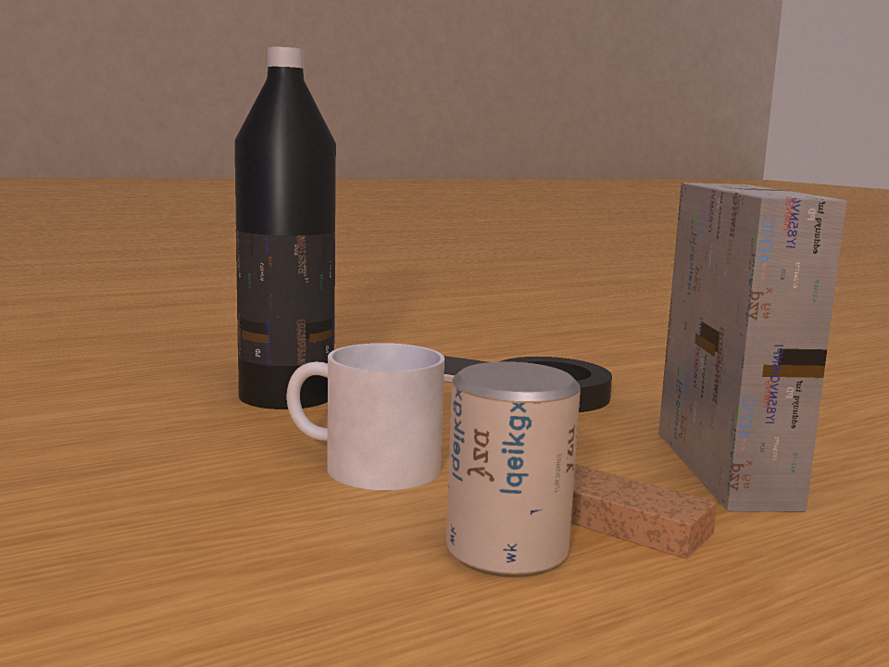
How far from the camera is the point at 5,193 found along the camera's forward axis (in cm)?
291.2

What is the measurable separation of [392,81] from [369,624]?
13.712ft

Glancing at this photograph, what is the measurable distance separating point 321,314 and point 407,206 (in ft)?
7.177

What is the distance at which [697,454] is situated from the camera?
26.71 inches

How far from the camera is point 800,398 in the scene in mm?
604

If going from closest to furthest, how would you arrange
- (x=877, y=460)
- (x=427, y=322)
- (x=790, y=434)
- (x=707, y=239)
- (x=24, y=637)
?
1. (x=24, y=637)
2. (x=790, y=434)
3. (x=707, y=239)
4. (x=877, y=460)
5. (x=427, y=322)

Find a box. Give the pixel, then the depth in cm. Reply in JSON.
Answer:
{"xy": [641, 512], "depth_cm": 56.0}

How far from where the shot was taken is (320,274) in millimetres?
798

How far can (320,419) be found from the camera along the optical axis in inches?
30.89

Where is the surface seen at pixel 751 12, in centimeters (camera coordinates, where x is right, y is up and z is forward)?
(188.3, 196.8, 556.7)

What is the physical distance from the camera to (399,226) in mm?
2339

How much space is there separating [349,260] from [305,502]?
1134 mm

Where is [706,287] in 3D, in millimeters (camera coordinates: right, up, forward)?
(193, 34, 668)

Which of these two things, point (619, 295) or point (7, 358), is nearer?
point (7, 358)

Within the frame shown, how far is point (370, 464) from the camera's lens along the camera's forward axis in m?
0.632

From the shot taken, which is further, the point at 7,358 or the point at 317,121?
the point at 7,358

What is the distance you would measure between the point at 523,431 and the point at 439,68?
4.260 metres

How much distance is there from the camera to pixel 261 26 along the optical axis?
4.022m
